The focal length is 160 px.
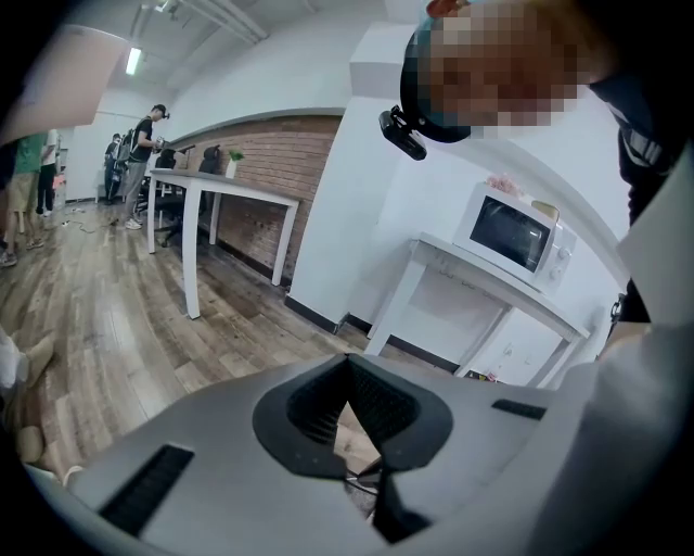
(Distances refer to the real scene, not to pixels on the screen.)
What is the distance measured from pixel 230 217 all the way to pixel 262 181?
24.17 inches

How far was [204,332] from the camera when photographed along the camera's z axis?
684 millimetres

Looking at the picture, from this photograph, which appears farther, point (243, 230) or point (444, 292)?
point (243, 230)

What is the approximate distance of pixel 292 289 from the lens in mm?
1112

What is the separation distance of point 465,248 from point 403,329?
75.8 cm

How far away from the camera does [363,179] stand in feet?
2.608

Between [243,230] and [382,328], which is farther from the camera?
[243,230]

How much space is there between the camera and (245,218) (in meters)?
1.436

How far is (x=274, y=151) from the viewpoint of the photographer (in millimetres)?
1171

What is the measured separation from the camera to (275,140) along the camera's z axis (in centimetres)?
114.4

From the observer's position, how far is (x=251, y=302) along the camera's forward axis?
1060mm

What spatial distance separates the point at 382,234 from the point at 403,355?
2.828ft

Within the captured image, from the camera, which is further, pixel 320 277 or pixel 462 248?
pixel 320 277

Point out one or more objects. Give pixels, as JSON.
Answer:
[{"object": "microwave", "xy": [515, 234]}]

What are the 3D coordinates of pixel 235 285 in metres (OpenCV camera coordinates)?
(-0.881, 0.076, 1.171)

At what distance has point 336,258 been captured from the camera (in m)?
0.945

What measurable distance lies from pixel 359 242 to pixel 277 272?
822mm

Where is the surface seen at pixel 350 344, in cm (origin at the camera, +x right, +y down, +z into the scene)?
(3.5, 45.1, 101.5)
